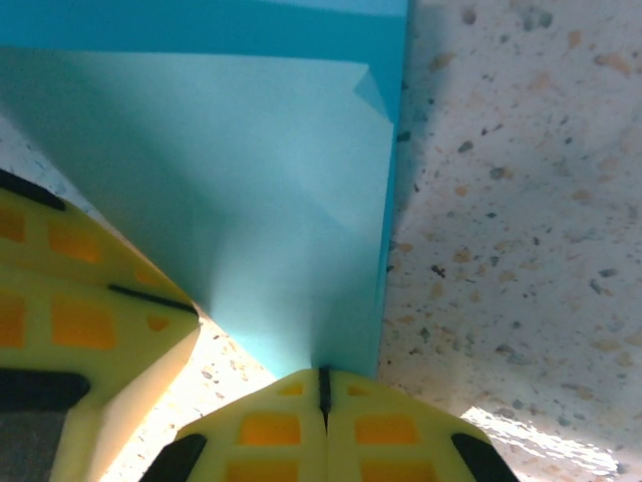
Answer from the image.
Q1. I want to know how far the spot at (x=175, y=342) is from the camera. [m] Tell me briefly.
A1. 0.073 m from the camera.

Q2. how far away is the spot at (x=198, y=380) from the camera in this shot
[m] Answer in a sentence.
A2. I'd say 0.110 m.

Q3. What depth would a depth sensor at the camera report for the spot at (x=266, y=30) in m? Tell me briefly.
A3. Roughly 0.066 m from the viewpoint.

